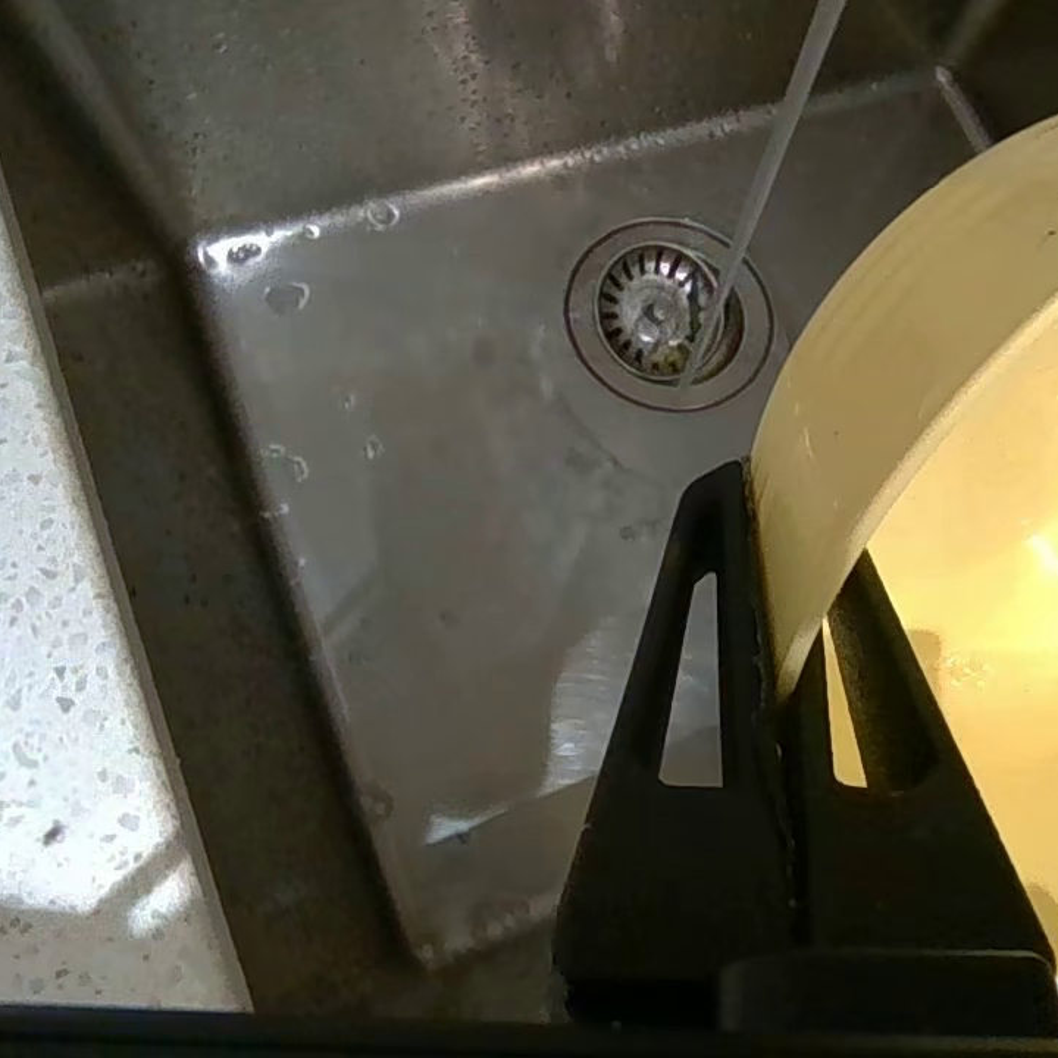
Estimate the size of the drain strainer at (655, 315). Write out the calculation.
Actual span ≈ 11.9 cm
Opposite edges: (566, 315), (770, 315)
Span in the image = 770 - 566 = 204 px
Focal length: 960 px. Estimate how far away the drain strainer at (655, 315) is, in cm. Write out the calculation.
Depth = focal length · actual span / span in the image = 960 · 11.9 / 204 = 56.0 cm
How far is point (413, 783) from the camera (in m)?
0.46
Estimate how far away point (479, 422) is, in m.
0.52
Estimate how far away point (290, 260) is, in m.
0.52
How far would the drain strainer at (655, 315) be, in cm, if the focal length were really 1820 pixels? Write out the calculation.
Depth = focal length · actual span / span in the image = 1820 · 11.9 / 204 = 106.2 cm
